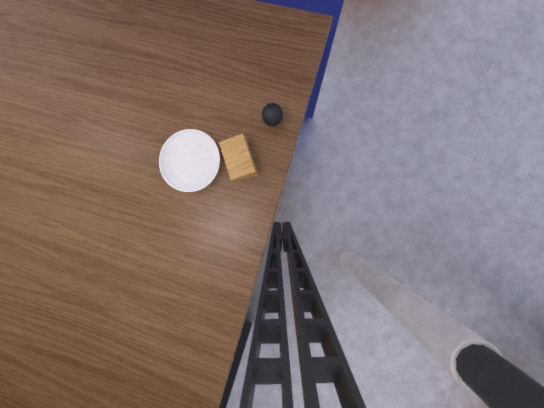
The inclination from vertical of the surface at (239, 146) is 90°.
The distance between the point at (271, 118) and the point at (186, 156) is 0.198 meters.
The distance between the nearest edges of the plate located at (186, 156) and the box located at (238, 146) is 0.010 meters.
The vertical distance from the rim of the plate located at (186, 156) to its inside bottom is 0.009 meters.
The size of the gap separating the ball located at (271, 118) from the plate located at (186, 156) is 0.108 meters.
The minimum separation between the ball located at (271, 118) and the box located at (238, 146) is 0.048 meters.
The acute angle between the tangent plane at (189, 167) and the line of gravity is 90°.
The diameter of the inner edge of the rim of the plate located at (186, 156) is 0.125 meters.
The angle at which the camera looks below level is 85°.
